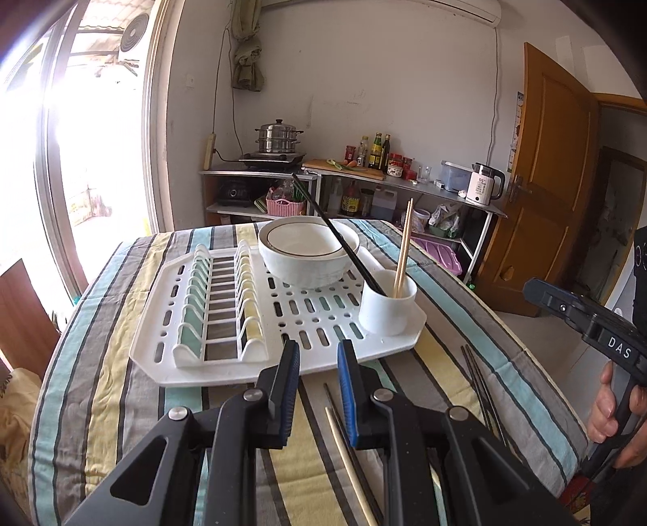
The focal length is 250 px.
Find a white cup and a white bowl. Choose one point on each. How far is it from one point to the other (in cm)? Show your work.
White cup: pixel (383, 314), depth: about 29.1 cm
White bowl: pixel (295, 260), depth: about 31.6 cm
Gap across the image: about 12.6 cm
Depth gap = 31.6 - 29.1 = 2.5 cm
Distance = sqrt(gap across the image^2 + depth gap^2) = sqrt(12.6^2 + 2.5^2) = 12.8 cm
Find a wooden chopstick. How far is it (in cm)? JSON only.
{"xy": [331, 418], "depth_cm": 21.8}
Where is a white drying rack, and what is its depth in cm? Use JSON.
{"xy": [216, 320], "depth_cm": 30.5}
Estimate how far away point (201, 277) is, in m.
0.359
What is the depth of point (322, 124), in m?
1.463
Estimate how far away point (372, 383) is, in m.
0.089
